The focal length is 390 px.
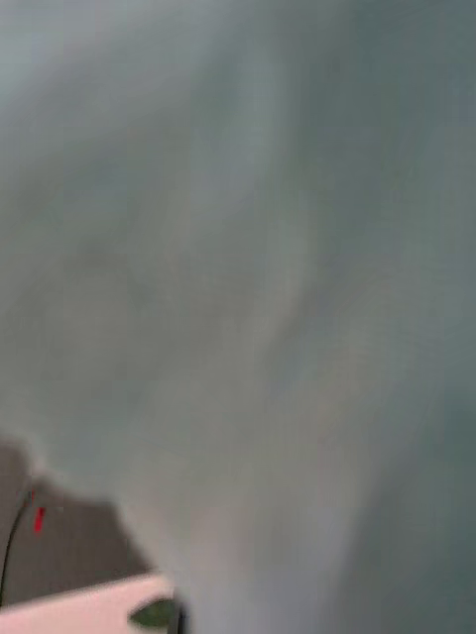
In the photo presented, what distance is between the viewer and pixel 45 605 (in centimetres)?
38.3

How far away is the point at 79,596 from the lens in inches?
15.47

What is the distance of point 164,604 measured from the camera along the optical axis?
1.275ft

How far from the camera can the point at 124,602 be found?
1.282 ft
